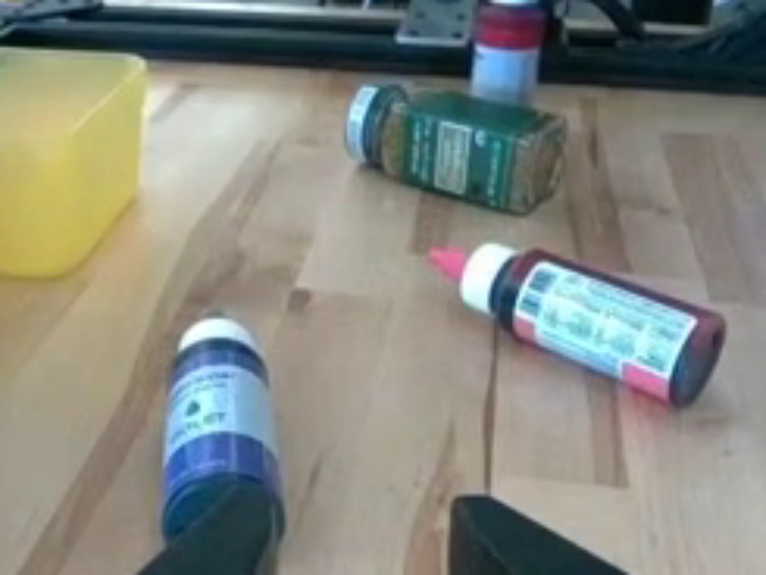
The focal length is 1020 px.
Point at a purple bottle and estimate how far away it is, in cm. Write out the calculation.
Position in the image: (217, 429)
Edge pixels: (164, 428), (273, 428)
Size in pixels = 273 - 164 = 109 px
True size ≈ 3.4 cm
Distance = focal length × true size / size in pixels = 1020 × 3.4 / 109 = 31.8 cm
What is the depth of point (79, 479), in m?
0.311
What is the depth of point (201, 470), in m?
0.287
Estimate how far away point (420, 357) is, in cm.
35.8
